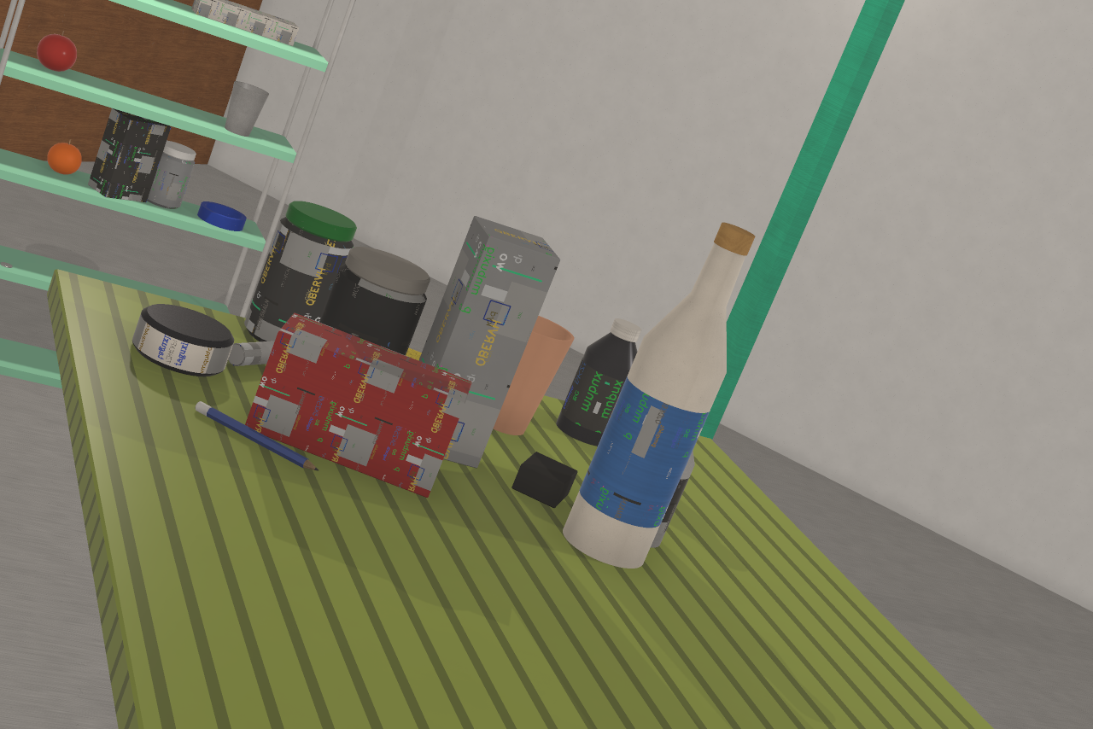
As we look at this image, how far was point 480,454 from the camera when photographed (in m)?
1.51

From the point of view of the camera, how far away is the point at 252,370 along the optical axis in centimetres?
153.2

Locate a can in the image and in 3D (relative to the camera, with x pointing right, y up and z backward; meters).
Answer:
(183,340), at (-0.315, 0.021, -1.441)

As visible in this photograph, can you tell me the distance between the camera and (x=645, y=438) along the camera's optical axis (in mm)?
1385

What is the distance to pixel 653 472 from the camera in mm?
1393

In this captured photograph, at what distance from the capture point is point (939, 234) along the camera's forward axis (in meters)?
4.63

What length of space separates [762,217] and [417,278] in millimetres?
3452

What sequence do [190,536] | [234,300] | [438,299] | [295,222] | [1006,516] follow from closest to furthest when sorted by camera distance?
1. [190,536]
2. [295,222]
3. [234,300]
4. [1006,516]
5. [438,299]

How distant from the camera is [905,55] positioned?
15.165 ft

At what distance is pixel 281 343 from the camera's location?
53.91 inches

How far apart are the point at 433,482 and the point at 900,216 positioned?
137.44 inches

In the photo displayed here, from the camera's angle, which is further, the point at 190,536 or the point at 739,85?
the point at 739,85

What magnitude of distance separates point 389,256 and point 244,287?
9.732ft

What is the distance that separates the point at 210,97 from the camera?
5415 mm

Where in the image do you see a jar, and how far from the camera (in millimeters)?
[300, 267], 1589 millimeters

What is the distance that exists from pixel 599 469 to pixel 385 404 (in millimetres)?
190

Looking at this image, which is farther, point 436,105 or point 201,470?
point 436,105

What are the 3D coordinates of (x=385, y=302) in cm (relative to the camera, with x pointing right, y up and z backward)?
(-14.1, 5.4, -146.0)

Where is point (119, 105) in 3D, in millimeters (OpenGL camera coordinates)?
(-799, 485, -3116)
